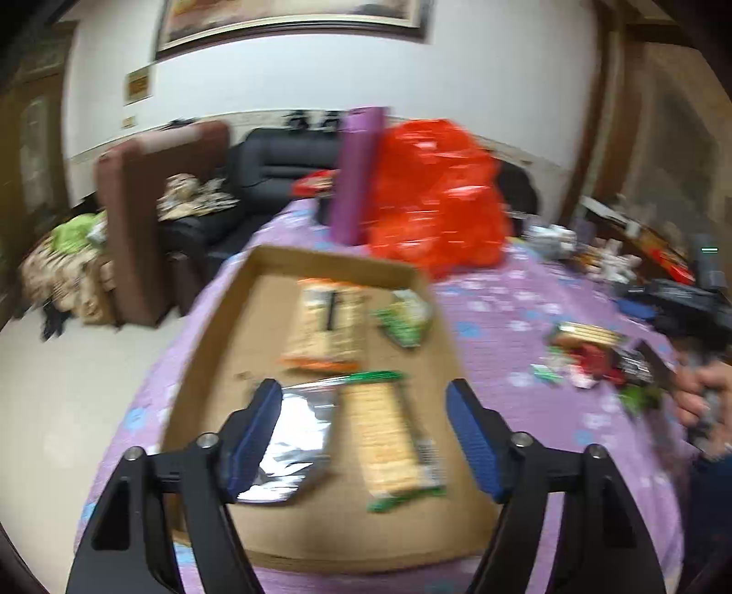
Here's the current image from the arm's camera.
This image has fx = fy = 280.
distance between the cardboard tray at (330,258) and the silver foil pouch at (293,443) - 22.1cm
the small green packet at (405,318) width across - 4.6cm
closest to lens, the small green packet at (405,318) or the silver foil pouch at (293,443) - the silver foil pouch
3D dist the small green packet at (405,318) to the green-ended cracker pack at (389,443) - 13.5cm
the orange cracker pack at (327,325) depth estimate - 24.6cm
